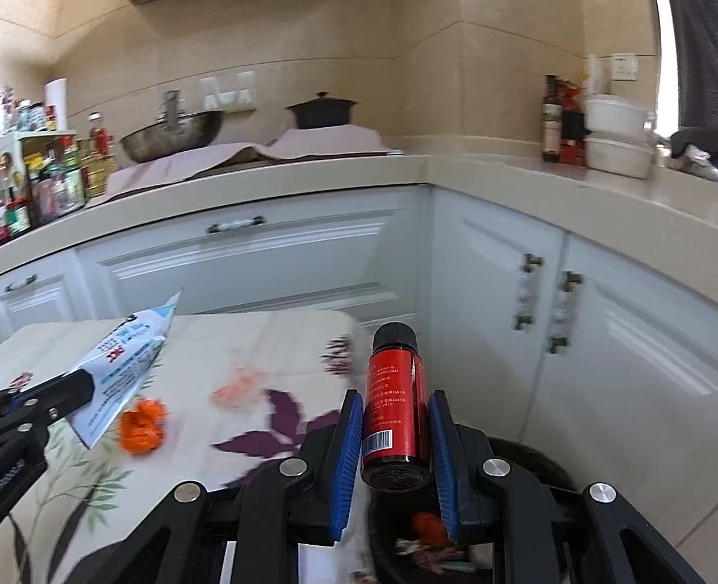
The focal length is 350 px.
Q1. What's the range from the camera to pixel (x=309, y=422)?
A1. 276 millimetres.

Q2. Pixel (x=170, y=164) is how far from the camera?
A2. 692 millimetres.

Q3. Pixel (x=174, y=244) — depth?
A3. 645 millimetres.

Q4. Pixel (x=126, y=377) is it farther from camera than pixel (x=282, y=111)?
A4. No.

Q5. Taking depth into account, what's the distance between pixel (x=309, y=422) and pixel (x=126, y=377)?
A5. 156 millimetres.

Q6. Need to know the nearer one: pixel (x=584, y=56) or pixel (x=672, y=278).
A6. Pixel (x=672, y=278).

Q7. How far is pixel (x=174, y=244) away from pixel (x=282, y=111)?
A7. 679 millimetres.

